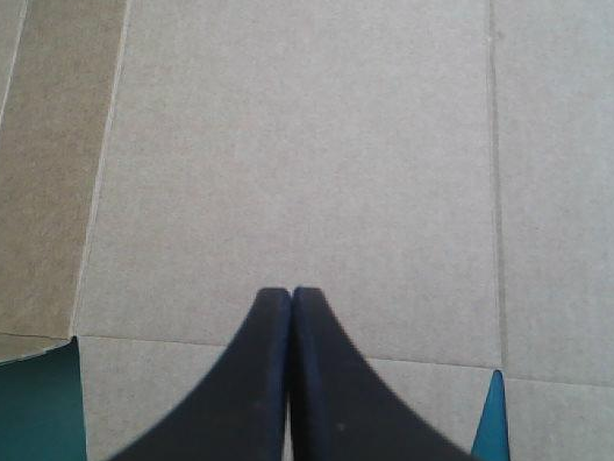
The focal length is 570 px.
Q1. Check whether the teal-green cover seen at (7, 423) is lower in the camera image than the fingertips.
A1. yes

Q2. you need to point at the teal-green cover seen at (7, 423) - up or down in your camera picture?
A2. down

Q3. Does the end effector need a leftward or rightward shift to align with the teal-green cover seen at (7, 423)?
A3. left

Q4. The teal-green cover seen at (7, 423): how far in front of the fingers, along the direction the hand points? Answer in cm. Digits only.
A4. 11.7

